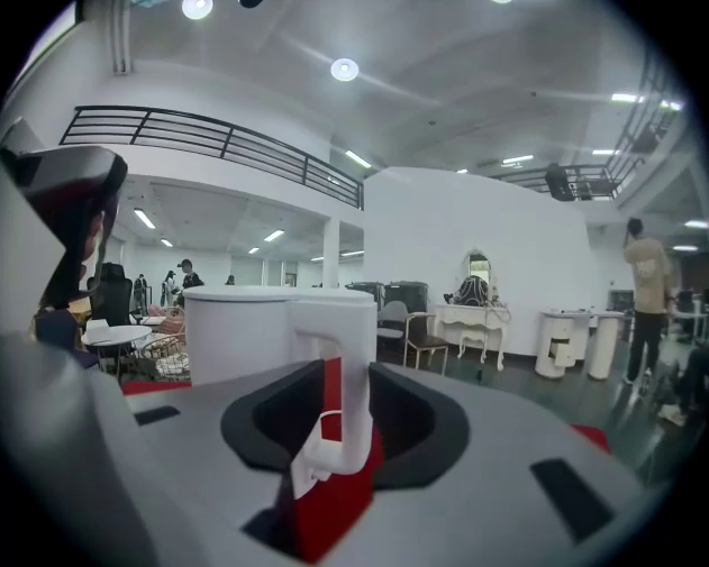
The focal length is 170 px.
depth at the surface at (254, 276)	6.6m
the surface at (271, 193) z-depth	2.3m
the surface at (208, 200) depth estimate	2.4m
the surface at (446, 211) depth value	2.5m
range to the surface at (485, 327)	1.8m
